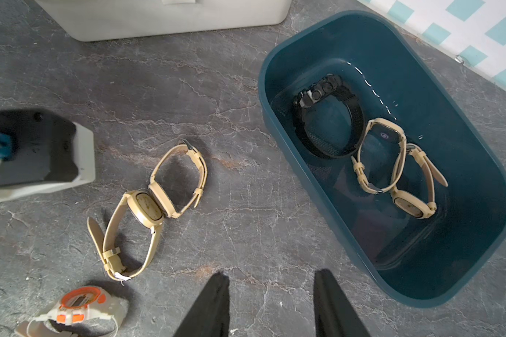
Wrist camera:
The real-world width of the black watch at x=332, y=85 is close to 78 mm.
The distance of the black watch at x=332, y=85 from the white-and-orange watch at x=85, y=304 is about 279 mm.
